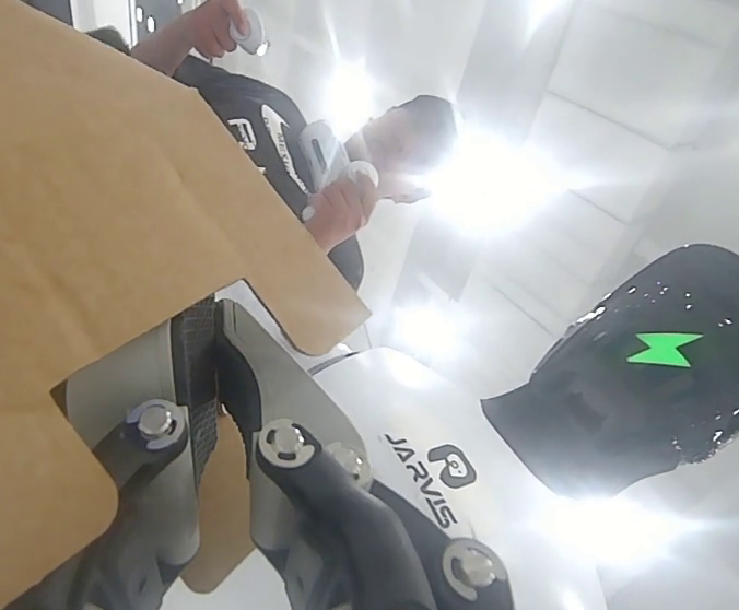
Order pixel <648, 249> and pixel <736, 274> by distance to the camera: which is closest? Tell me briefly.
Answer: Looking at pixel <648, 249> and pixel <736, 274>, what sits nearer the lens is pixel <736, 274>.
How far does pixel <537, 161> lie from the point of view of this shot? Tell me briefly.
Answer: Pixel <537, 161> lies at roughly 5.28 m from the camera.
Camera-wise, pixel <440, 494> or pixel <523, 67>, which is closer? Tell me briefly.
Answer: Between pixel <440, 494> and pixel <523, 67>, the one more in the foreground is pixel <440, 494>.
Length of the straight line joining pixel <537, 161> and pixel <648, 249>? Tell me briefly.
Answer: Taking depth into account, pixel <537, 161> and pixel <648, 249> are 1.19 m apart.
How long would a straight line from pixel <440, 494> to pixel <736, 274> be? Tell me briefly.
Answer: Pixel <440, 494> and pixel <736, 274> sit about 0.34 m from each other.
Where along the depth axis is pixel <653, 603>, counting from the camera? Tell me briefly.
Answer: From where the picture was taken, pixel <653, 603> is about 4.46 m away.
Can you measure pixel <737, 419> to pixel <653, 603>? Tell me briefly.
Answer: The actual distance between pixel <737, 419> and pixel <653, 603> is close to 4.88 m.
